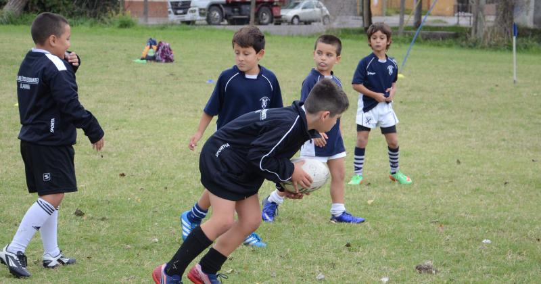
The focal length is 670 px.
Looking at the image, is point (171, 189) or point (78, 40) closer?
point (171, 189)

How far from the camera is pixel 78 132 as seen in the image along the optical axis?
9.65 m

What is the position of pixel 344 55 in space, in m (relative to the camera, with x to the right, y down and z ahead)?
(2.38, -2.77, 21.48)

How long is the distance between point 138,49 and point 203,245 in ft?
54.5

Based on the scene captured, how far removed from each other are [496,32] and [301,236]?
22108 millimetres

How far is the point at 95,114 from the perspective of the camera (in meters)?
10.9

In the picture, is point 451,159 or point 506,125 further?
point 506,125

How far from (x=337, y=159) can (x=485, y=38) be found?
21.4 metres

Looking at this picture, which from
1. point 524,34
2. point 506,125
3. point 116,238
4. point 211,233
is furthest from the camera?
point 524,34

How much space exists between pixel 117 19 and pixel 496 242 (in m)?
23.7

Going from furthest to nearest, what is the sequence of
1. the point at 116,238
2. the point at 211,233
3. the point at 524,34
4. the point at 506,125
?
the point at 524,34 → the point at 506,125 → the point at 116,238 → the point at 211,233

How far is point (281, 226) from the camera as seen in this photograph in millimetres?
5812

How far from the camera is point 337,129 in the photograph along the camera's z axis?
5.92 metres

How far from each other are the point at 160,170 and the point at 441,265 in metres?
3.78

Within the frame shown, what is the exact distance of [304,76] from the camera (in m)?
16.5

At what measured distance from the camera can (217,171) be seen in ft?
13.4

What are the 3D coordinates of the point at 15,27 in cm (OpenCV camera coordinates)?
(-902, -405, 2364)

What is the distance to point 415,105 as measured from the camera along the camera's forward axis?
13.3 metres

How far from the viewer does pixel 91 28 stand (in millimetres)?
25219

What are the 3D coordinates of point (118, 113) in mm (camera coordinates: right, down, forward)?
(-2503, -463, 11031)

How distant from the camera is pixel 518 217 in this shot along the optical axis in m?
6.20

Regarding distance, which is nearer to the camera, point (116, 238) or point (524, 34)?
point (116, 238)

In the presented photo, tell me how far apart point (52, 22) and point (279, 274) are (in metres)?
2.31
